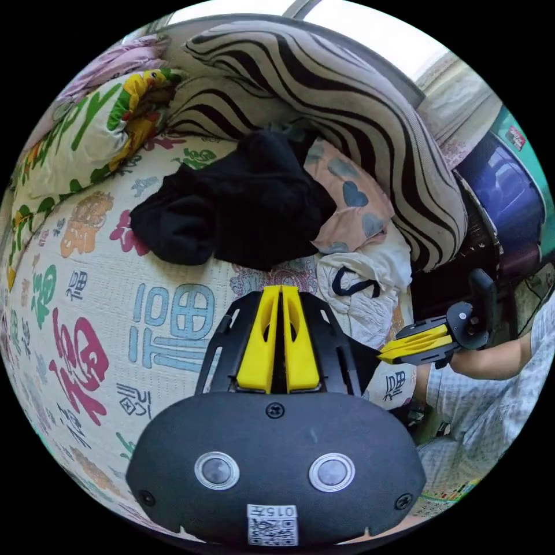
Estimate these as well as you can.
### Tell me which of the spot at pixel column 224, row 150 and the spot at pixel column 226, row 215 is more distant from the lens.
spot at pixel column 224, row 150

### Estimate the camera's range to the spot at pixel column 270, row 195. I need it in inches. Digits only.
8.6

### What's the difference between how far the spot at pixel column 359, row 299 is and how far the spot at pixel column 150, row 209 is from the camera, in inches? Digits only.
4.3

